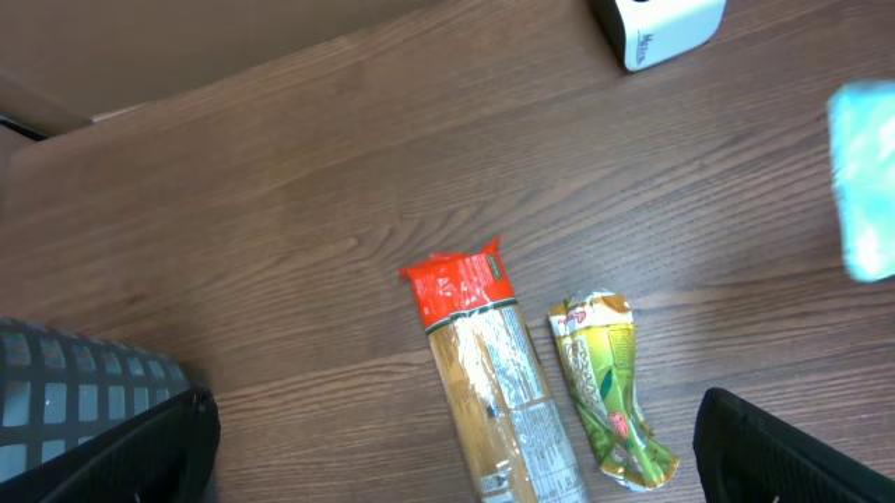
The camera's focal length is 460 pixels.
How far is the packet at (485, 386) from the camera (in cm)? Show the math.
Actual size ≈ 7.7 cm
Opposite edges: (448, 399), (540, 368)
Size in the image = √((540 - 448)² + (399 - 368)²) = 97 px
Depth = focal length · actual size / size in the image = 460 · 7.7 / 97 = 36.5 cm
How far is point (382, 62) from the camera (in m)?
0.513
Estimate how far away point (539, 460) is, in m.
0.329
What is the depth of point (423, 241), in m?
0.439
